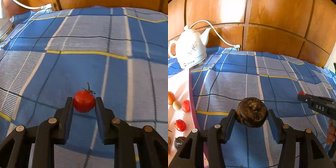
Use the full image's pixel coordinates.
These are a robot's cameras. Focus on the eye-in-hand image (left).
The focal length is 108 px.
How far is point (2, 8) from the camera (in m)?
0.25
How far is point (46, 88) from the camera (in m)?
0.17
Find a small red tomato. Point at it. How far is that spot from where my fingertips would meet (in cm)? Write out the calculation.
Where the fingertips would meet: pixel (84, 101), depth ≈ 12.9 cm
Small red tomato: pixel (84, 101), depth ≈ 11.1 cm
Forward = object depth - fingertip depth = 11.1 - 12.9 = -1.8 cm
Right of the fingertips ≈ -0.1 cm
Down from the fingertips ≈ -0.5 cm
Total distance = √(forward² + right² + down²) = √((-1.8)² + (-0.1)² + (-0.5)²) = 1.9 cm
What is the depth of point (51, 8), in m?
0.36
